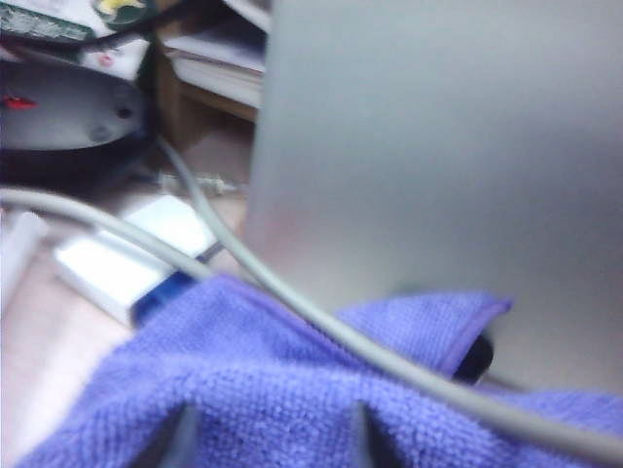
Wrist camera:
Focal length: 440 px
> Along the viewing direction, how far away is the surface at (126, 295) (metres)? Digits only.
0.172
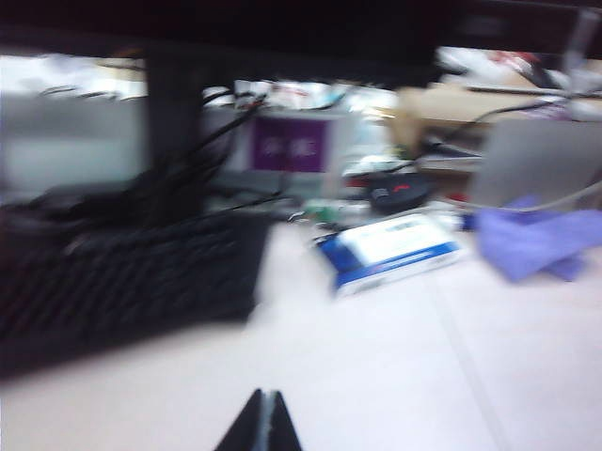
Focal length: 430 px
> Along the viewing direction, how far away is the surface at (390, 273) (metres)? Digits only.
0.539
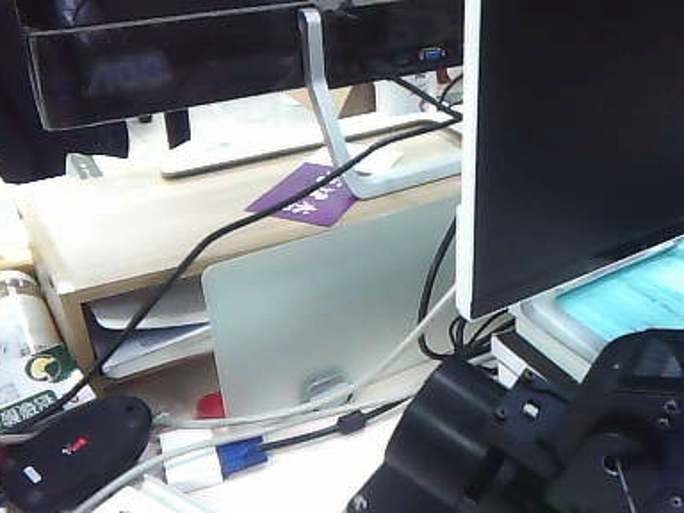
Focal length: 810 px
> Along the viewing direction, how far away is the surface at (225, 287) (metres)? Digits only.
0.617
